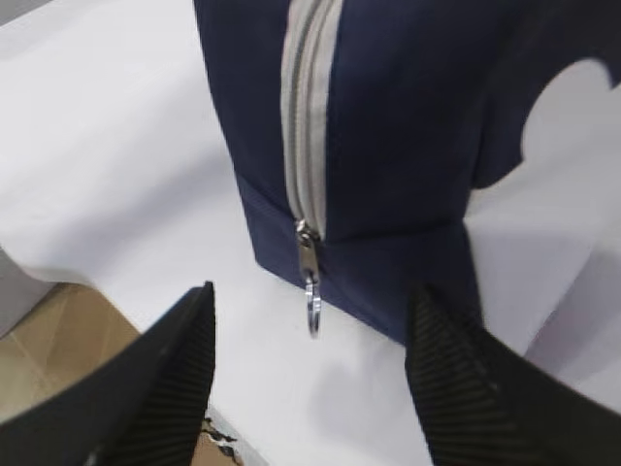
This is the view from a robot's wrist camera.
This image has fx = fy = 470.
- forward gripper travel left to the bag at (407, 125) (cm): 3
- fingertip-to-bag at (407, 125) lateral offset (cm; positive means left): -3
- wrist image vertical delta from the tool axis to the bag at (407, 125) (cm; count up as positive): 4
